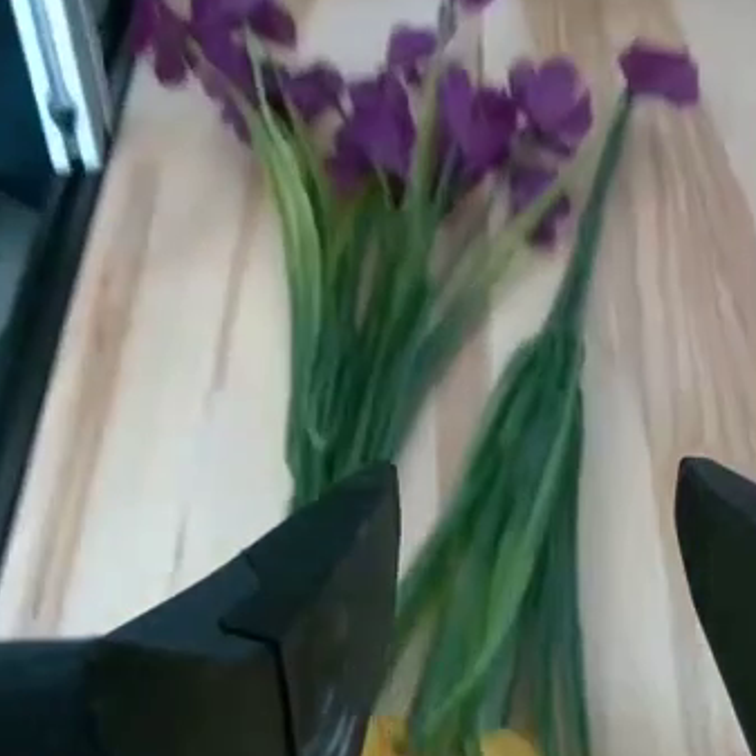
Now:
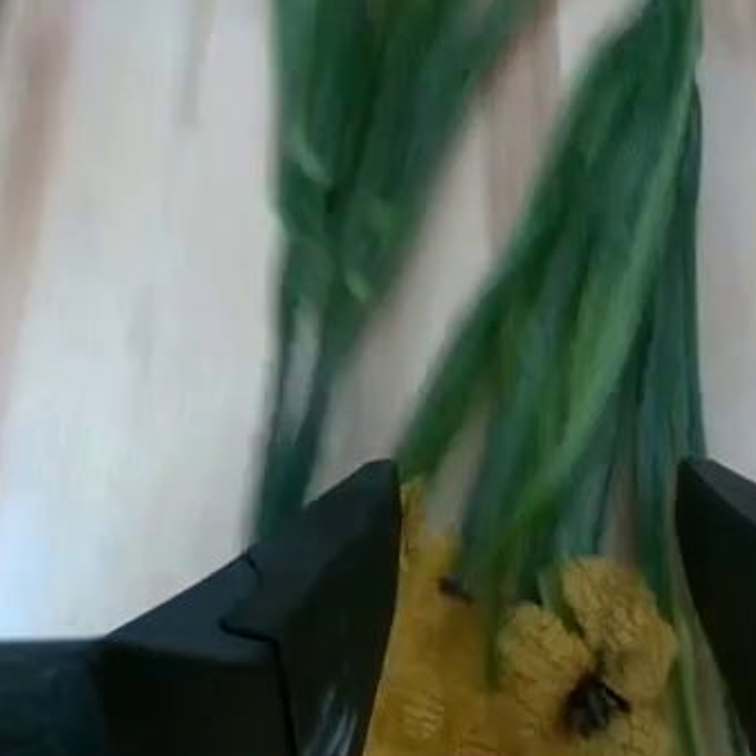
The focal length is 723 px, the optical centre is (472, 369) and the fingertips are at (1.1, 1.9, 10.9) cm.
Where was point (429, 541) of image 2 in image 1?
[386, 720]
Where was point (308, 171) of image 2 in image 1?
[311, 437]
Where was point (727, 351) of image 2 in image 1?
[599, 611]
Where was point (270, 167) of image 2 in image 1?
[283, 430]
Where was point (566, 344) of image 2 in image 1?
[488, 585]
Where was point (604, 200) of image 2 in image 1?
[517, 472]
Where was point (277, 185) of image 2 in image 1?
[287, 444]
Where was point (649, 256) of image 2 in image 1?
[546, 518]
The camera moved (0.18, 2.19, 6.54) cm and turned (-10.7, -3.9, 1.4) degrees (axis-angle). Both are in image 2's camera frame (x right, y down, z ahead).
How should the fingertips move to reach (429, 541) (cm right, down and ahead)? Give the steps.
In image 1: (386, 720)
Lens distortion: small
With the camera's turn undone = (386, 720) rotated by (10.7, 3.9, -1.4) degrees = (446, 565)
Parallax in y = 565 - 541 = 24 px
Pixels from centre = 565 - 369 = 196 px
Depth = (focal length × move down - pixels from centre × move ahead) / parallax = (723 × 2.19 - 196 × 6.54) / 24 = (1583.37 - 1281.84) / 24 = 301.53 / 24 = 12.6 cm
Right of the camera = (x - centre x) × depth / focal length = (429 - 472) × 12.6 / 723 = -0.7 cm
Down from the camera = (y - centre y) × depth / focal length = (541 - 369) × 12.6 / 723 = 3.0 cm
Offset = (right, down, depth) - fingertips = (-0.7, 3.0, 12.6) - (1.1, 1.9, 10.9) = (-1.8, 1.1, 1.7) cm
Between the fingers? maybe
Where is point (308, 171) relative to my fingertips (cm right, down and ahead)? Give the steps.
In image 1: (311, 437)
Lens distortion: small
With the camera's turn undone = (311, 437) rotated by (10.7, 3.9, -1.4) degrees = (362, 305)
Parallax in y = 305 - 171 = 134 px
Pixels from centre = 305 - 369 = -64 px
Depth = (focal length × move down - pixels from centre × move ahead) / parallax = (723 × 2.19 - (-64) × 6.54) / 134 = (1583.37 - (-418.56)) / 134 = 2001.93 / 134 = 14.9 cm
Right of the camera = (x - centre x) × depth / focal length = (308 - 472) × 14.9 / 723 = -3.4 cm
Down from the camera = (y - centre y) × depth / focal length = (171 - 369) × 14.9 / 723 = -4.1 cm
Offset = (right, down, depth) - fingertips = (-3.4, -4.1, 14.9) - (1.1, 1.9, 10.9) = (-4.5, -6.0, 4.0) cm
Between the fingers? no
